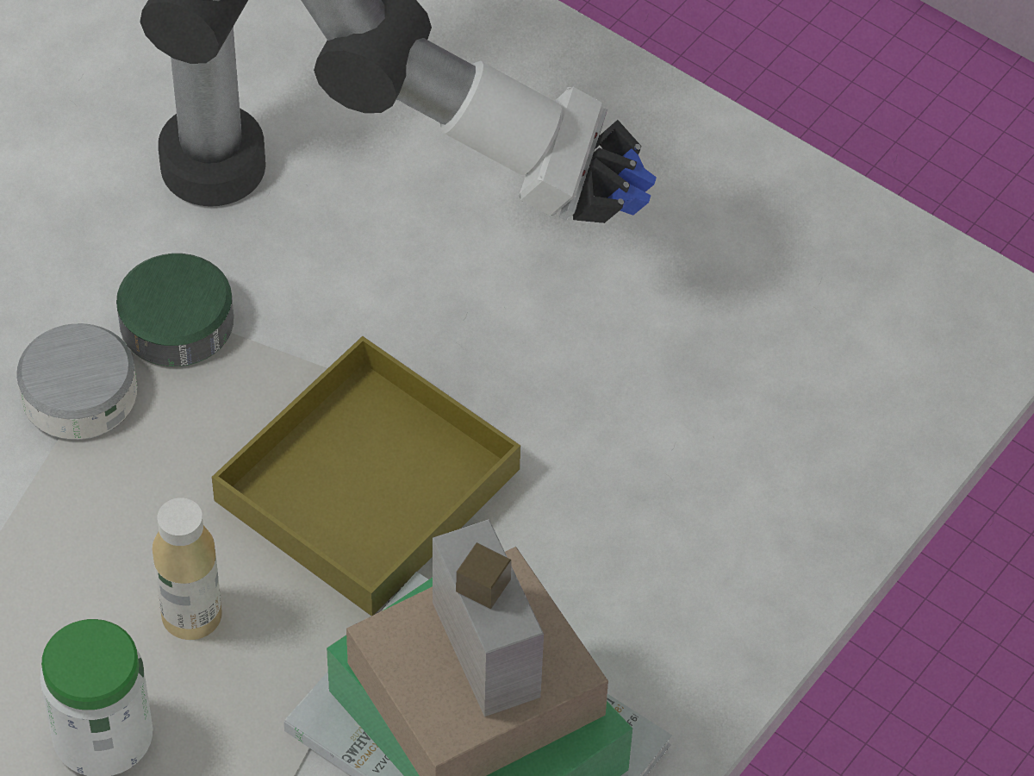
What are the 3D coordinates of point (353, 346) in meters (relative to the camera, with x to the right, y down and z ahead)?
(-0.119, -0.031, 2.323)

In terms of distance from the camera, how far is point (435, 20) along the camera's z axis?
8.378 feet

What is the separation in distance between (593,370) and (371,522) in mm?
213

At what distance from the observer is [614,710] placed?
82.81 inches

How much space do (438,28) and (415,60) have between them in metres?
0.339

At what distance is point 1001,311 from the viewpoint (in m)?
2.395

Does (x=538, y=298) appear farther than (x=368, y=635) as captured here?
Yes

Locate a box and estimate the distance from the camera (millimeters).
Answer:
(444,698), 2052 millimeters

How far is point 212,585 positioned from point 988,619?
133.8 cm

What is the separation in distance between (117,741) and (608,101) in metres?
0.696

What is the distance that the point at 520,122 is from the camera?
87.95 inches

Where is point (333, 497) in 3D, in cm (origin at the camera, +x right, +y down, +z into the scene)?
(-13.2, 7.9, 228.0)

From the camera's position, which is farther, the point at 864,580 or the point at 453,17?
the point at 453,17

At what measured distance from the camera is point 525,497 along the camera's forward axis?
229.0cm

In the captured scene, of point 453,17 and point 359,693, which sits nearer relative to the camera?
point 359,693

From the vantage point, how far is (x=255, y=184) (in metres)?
2.441

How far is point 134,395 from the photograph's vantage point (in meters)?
2.319

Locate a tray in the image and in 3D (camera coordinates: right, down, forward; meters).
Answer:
[366,474], at (-0.108, 0.062, 2.292)

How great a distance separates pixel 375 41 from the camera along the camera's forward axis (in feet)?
7.201
